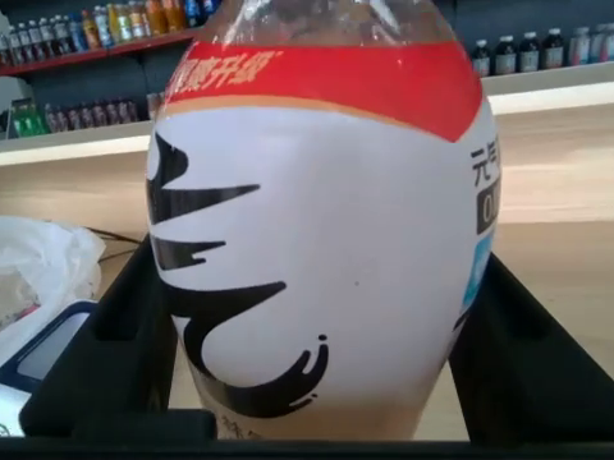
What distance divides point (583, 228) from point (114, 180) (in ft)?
2.116

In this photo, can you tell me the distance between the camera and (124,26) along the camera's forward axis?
71.82 inches

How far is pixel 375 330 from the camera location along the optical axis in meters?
0.073

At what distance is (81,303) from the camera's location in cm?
34.9

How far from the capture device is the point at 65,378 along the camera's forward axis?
0.068 meters

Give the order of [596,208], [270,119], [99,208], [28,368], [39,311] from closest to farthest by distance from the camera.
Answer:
[270,119] < [28,368] < [39,311] < [596,208] < [99,208]

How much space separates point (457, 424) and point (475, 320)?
0.225 metres

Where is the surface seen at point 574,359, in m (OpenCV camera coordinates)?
(0.047, 0.023, 0.076)

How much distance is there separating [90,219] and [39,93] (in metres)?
1.808

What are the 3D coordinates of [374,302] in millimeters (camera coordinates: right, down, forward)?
(11, 12, 71)

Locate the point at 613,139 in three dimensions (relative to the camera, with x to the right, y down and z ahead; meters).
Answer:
(0.316, -0.094, 0.454)

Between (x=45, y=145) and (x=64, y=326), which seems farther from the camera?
(x=45, y=145)

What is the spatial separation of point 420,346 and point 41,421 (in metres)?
0.064

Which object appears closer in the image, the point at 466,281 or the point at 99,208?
the point at 466,281

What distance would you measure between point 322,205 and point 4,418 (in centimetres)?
32.6

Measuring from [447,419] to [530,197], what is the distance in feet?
1.041

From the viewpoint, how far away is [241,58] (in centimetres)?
6.6

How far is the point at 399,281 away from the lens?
0.071m

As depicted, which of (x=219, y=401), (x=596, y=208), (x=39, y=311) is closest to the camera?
(x=219, y=401)

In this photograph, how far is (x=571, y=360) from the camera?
76 millimetres

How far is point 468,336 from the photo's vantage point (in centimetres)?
9.4

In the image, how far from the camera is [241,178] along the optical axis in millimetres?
64

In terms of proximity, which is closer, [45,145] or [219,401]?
[219,401]
